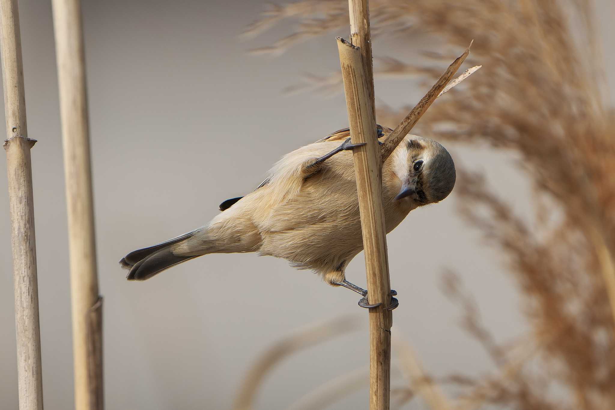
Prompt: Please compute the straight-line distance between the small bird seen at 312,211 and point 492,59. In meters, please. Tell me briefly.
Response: Best guess: 0.070 m.

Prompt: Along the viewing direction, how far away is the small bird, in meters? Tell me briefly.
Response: Close to 0.228 m.

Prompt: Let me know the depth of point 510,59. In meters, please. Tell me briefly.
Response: I'd estimate 0.234 m.

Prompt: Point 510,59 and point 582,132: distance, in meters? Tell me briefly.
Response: Estimated: 0.030 m.

